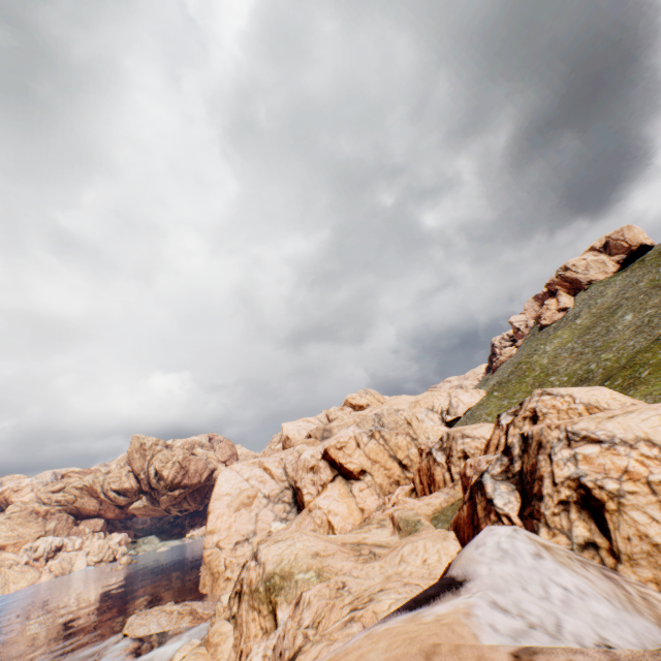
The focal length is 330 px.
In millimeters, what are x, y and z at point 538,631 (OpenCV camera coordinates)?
(2290, 3313, 3637)

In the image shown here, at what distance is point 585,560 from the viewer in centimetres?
555

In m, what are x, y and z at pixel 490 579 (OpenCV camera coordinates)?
(2.18, 3.40, 4.51)

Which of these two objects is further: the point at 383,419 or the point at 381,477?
the point at 383,419

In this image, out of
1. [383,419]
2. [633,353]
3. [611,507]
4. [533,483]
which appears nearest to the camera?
[611,507]

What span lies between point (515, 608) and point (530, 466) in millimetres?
14965

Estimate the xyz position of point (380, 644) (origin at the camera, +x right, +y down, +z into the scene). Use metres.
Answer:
(0.53, 3.33, 3.50)

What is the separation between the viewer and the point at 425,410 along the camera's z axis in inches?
3125

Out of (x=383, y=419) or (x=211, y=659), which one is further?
(x=383, y=419)

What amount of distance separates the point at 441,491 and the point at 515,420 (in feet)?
46.4

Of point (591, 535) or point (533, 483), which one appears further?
point (533, 483)

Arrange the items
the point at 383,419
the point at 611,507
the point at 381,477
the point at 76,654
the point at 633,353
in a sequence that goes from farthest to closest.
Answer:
the point at 383,419
the point at 381,477
the point at 633,353
the point at 76,654
the point at 611,507

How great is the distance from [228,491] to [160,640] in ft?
101

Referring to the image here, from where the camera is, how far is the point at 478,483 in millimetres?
18469

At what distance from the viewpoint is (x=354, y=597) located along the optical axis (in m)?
16.3

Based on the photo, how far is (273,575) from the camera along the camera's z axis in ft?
80.5

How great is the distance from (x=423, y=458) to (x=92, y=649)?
4874cm

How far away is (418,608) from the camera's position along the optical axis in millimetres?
4250

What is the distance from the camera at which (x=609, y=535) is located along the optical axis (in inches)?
473

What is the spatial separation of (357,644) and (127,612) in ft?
238

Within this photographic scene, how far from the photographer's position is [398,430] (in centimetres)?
6712

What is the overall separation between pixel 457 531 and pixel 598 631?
781 inches

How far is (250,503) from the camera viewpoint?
67.4m
